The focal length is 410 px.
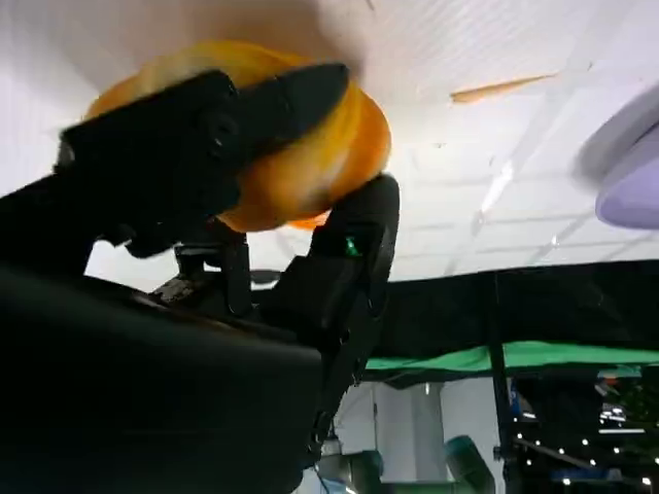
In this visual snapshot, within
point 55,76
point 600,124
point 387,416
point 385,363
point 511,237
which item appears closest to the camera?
point 55,76

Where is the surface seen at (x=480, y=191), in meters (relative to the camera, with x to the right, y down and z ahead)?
(0.104, -0.041, 0.277)

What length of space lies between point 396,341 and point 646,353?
0.462 meters

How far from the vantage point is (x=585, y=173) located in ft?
0.839

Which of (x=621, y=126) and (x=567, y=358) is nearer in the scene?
(x=621, y=126)

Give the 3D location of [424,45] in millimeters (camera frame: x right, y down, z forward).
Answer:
(35, -76, 148)

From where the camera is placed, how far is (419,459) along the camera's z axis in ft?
5.022

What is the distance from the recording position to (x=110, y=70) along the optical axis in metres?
0.156

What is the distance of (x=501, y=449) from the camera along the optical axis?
2.228 feet

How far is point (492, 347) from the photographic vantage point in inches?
29.20

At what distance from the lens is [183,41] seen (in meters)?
0.143

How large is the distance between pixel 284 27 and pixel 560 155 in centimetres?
17.8

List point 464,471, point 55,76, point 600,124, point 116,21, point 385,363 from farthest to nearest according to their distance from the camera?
point 464,471
point 385,363
point 600,124
point 55,76
point 116,21

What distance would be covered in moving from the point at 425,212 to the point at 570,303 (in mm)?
624

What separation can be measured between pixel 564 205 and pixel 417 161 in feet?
0.490

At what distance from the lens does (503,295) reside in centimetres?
79.4

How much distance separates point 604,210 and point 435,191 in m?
0.106

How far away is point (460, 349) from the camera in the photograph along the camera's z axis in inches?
29.68

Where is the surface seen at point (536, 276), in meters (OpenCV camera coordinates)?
(0.413, 0.051, 0.802)

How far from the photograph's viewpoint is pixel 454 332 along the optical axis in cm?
76.5

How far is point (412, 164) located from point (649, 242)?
327 mm

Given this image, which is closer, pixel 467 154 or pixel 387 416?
pixel 467 154

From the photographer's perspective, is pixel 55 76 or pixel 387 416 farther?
pixel 387 416
